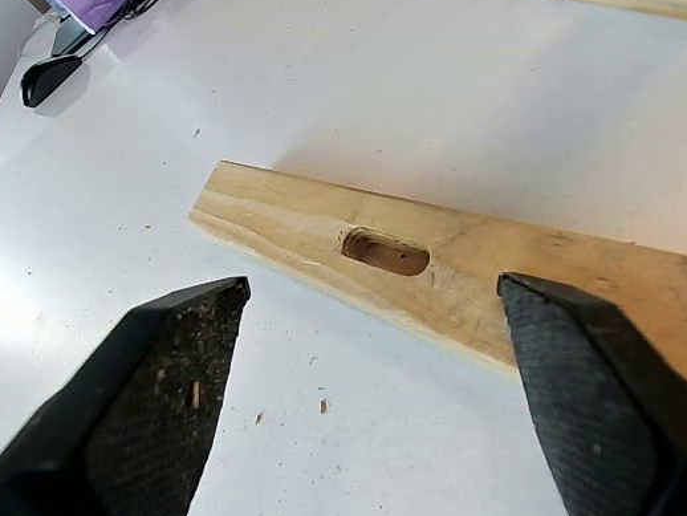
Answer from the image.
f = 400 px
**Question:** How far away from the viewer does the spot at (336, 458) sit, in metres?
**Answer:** Roughly 0.114 m.

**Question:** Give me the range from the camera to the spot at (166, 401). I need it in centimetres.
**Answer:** Roughly 6.7 cm.

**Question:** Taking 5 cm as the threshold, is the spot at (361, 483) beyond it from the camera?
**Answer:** Yes.

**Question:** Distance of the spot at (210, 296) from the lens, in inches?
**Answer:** Roughly 3.3 in.

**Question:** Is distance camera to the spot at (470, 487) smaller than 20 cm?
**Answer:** Yes.

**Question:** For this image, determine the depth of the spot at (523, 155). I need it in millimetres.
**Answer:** Roughly 142 mm.

